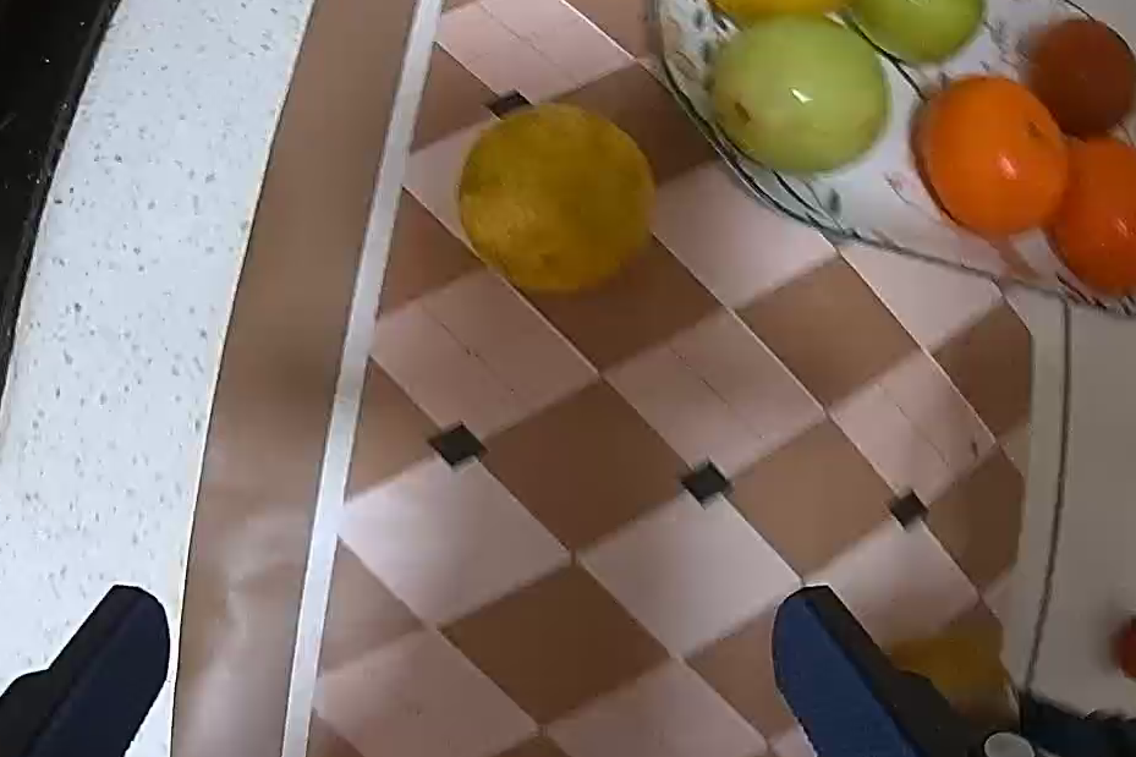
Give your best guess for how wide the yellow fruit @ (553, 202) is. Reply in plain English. Around 5.7 centimetres across.
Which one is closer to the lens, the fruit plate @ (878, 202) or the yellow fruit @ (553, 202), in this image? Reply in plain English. Going with the yellow fruit.
